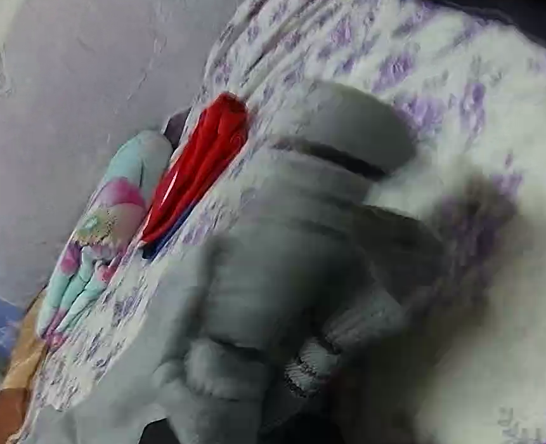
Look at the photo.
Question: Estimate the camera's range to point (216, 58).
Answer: The camera sees point (216, 58) at a depth of 79.9 cm.

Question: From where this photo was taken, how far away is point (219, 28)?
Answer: Measured from the camera, point (219, 28) is 78.8 cm away.

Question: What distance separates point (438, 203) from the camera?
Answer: In this image, the depth of point (438, 203) is roughly 14.1 cm.

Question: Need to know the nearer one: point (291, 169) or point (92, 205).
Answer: Weighing point (291, 169) against point (92, 205) for camera distance, the nearer is point (291, 169).

